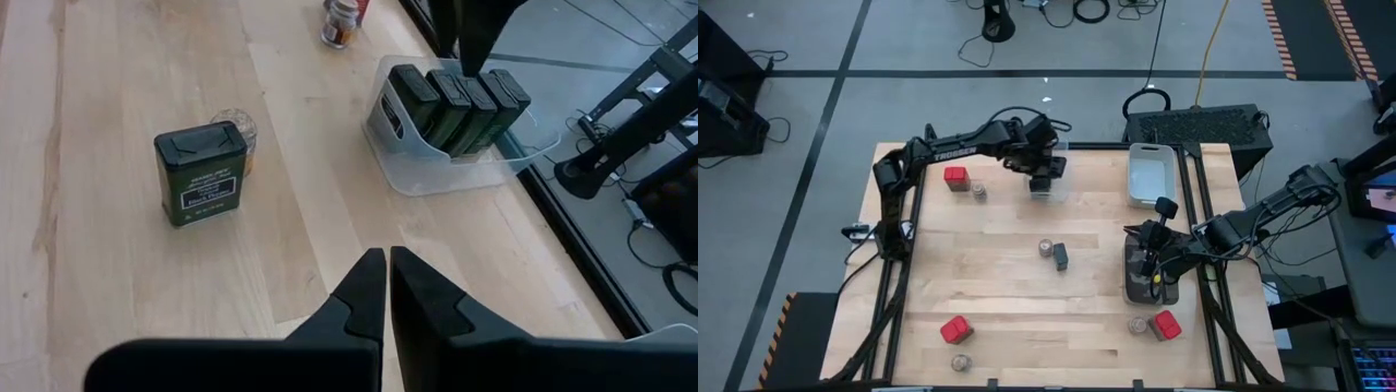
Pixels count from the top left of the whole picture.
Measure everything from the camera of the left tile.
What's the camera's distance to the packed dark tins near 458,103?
Estimated at 15.0 inches.
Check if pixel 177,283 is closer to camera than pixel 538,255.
yes
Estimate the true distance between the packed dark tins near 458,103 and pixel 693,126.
approx 111.7 inches
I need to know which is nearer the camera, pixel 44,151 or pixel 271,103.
Pixel 44,151 is nearer the lens.
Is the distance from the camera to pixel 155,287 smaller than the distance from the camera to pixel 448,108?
yes
